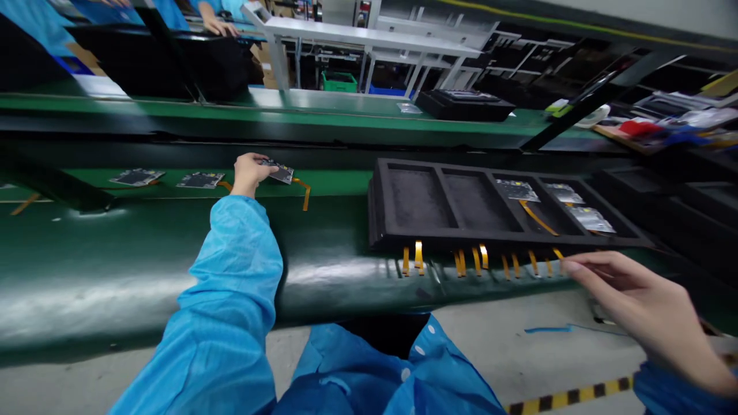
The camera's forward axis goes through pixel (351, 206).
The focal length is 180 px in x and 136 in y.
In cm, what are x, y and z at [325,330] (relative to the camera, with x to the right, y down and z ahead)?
(-6.4, 40.1, 43.5)

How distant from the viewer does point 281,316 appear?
334 millimetres

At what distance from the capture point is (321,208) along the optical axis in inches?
17.59

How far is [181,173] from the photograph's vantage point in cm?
48.9

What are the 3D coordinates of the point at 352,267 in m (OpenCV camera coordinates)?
(0.002, 0.170, 0.371)

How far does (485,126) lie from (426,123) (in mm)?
331

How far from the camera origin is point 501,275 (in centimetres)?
40.8

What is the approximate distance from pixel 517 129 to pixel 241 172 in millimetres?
1355

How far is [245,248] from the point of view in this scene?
29.8cm

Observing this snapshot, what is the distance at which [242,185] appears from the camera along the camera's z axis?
35.2cm

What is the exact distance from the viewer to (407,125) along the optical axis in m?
0.78

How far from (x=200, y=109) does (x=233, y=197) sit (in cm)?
79.9

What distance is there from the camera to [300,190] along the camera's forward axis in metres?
0.49

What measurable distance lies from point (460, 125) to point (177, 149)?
3.638ft

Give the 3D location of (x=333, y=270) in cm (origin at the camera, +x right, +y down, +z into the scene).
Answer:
(-3.6, 17.3, 36.3)

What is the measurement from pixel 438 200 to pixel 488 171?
6.29 inches

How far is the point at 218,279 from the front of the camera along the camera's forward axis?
0.25 m
